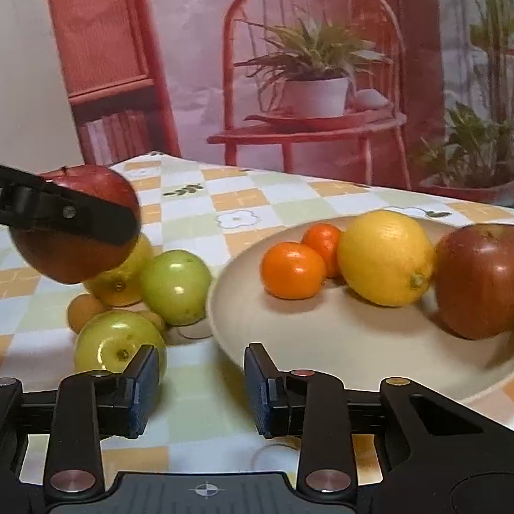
Width of the green fruit at (x=174, y=280) please.
Answer:
approx. 4.3 centimeters
Kindly provide the distance between the green apple at (x=109, y=340) and the beige plate at (x=339, y=335).
Answer:
approx. 12.4 centimeters
